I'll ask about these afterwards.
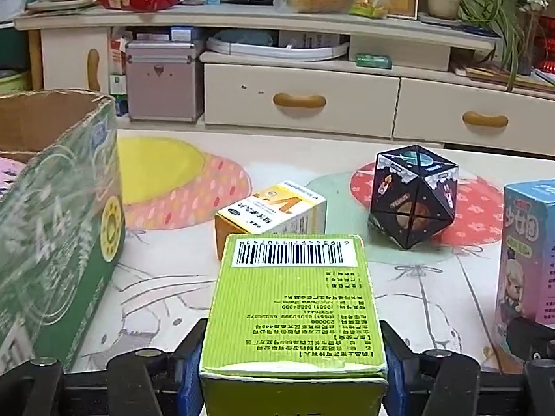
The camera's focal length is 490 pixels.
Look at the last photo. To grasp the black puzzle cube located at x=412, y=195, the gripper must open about 0.057 m.
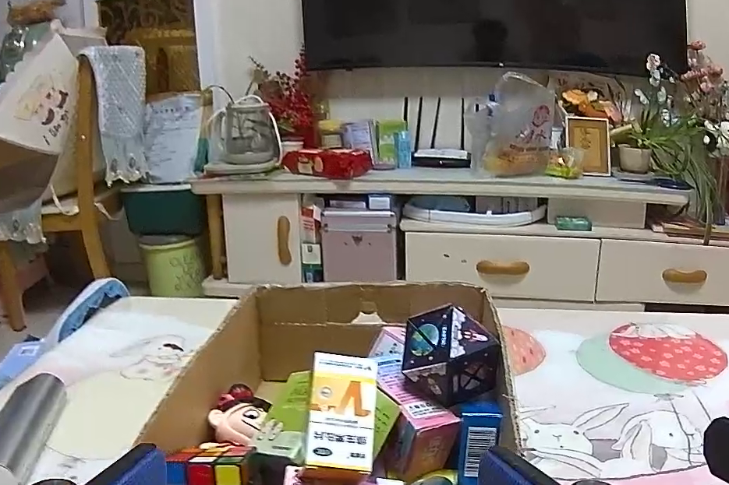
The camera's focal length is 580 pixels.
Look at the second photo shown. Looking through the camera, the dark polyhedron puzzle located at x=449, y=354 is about 0.352 m away.
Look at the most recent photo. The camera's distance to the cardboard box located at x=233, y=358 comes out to 0.451 m.
